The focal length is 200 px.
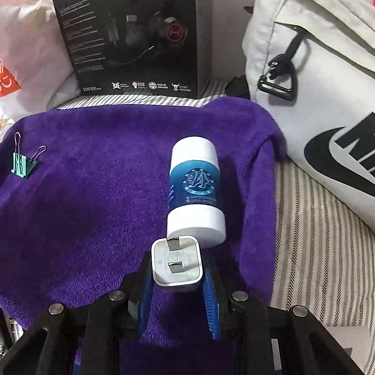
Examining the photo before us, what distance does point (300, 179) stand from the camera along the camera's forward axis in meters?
0.172

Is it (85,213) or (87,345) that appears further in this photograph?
(85,213)

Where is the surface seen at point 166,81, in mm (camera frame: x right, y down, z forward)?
(-27, -148, 249)

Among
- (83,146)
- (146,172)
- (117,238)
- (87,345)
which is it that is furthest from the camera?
(83,146)

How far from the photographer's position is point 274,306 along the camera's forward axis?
0.356 feet

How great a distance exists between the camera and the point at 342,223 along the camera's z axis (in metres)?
0.143

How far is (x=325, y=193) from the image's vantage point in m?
0.164

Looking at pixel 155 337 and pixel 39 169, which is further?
pixel 39 169

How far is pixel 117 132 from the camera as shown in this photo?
0.201 meters

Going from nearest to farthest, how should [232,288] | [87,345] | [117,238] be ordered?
[87,345] < [232,288] < [117,238]

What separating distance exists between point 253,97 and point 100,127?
0.163 m

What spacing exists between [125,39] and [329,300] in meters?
0.353

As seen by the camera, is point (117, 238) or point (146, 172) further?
point (146, 172)

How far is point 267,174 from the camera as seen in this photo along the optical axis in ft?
0.433

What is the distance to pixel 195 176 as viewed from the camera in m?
0.125

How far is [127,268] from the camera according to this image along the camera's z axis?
4.88 inches

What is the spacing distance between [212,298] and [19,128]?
32.3cm

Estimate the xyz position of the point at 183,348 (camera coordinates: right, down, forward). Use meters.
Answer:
(-0.002, 0.096, 0.091)

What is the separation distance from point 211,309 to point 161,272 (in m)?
0.036

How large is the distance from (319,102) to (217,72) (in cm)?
22.8

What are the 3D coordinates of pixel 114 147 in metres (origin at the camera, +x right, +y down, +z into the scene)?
(-0.076, -0.042, 0.197)

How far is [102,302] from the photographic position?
0.219 ft

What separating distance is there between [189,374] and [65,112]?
28.4cm
